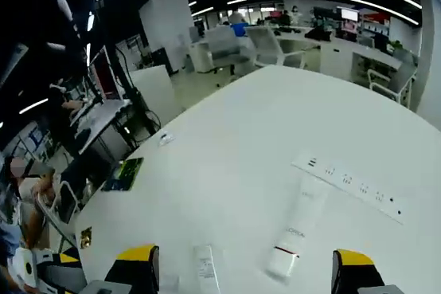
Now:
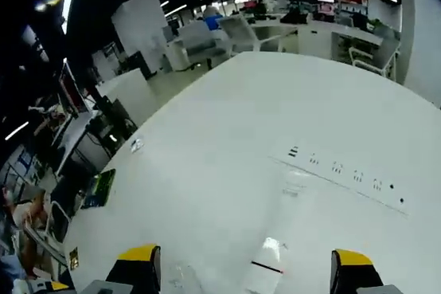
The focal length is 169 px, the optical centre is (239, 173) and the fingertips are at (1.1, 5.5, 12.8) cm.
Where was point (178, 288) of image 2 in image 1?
[208, 265]
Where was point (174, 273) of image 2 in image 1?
[205, 252]
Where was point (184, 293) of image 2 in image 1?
[212, 271]
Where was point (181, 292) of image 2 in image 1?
[210, 270]
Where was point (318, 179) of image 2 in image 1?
[331, 187]
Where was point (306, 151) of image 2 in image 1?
[323, 163]
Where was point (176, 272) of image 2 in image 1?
[207, 251]
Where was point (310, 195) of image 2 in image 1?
[324, 200]
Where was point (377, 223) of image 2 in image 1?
[377, 228]
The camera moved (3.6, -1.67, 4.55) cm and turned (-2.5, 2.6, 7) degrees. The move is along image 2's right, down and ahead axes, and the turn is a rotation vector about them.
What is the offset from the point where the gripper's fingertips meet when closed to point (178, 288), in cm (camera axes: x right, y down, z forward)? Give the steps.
In image 1: (208, 265)
Lens distortion: too large to triangulate
Depth ≈ 16.4 cm
Right of the camera ≈ -7.6 cm
Down from the camera ≈ 14.2 cm
Offset = (right, down, depth) − fingertips = (-7.6, 14.2, 16.4) − (1.1, 5.5, 12.8) = (-8.7, 8.7, 3.6) cm
Would closing now pinch that exact spot? no
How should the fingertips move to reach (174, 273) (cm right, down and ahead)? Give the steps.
In image 1: (205, 252)
Lens distortion: too large to triangulate
Depth ≈ 17.7 cm
Right of the camera ≈ -8.3 cm
Down from the camera ≈ 12.8 cm
Offset = (right, down, depth) − fingertips = (-8.3, 12.8, 17.7) − (1.1, 5.5, 12.8) = (-9.4, 7.3, 4.9) cm
Would closing now pinch that exact spot? no
